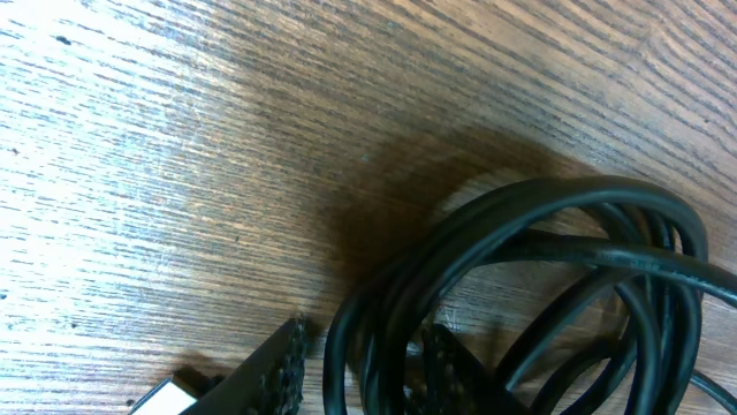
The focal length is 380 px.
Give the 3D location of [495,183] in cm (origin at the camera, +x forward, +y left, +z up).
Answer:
(9.4, -3.2, 0.6)

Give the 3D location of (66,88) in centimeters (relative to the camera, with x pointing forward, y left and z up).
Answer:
(6.4, 5.2, 2.1)

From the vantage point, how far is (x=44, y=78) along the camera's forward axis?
6.2 centimetres

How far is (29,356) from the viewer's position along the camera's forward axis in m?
0.080

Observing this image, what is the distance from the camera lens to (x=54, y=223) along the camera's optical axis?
0.234ft

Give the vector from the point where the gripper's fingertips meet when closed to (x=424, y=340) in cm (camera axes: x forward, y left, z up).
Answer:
(0.6, -1.6, -0.2)

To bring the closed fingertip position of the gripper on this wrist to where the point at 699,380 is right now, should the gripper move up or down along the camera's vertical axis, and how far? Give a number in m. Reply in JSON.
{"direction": "down", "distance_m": 0.038}

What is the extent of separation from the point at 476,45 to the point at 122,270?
3.50 inches

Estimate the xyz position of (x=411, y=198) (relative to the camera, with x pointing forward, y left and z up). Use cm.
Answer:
(9.0, -1.0, 0.2)

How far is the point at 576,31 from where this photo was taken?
0.276 feet

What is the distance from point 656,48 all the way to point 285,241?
0.102 metres

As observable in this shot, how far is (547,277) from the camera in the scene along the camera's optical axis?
11.2 centimetres

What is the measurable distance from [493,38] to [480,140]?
0.022m

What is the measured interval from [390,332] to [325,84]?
5.6 cm

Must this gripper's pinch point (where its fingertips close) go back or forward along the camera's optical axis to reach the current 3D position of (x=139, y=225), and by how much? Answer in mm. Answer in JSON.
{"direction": "back", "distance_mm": 20}

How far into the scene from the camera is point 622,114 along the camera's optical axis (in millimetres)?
96

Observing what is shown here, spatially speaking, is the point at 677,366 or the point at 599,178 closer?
the point at 599,178

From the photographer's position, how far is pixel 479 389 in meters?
0.062

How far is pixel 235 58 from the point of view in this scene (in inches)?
2.70

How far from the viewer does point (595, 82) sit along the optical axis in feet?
0.297

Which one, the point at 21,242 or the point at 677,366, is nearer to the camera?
the point at 21,242

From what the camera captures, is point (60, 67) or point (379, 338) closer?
point (60, 67)

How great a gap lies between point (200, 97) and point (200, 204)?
0.022 meters

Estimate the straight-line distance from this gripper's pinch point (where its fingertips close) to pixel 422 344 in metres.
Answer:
0.020

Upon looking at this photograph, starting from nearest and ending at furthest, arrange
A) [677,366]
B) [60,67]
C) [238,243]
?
[60,67]
[238,243]
[677,366]

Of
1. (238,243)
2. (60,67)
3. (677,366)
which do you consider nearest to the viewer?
(60,67)

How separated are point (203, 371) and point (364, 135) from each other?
0.071m
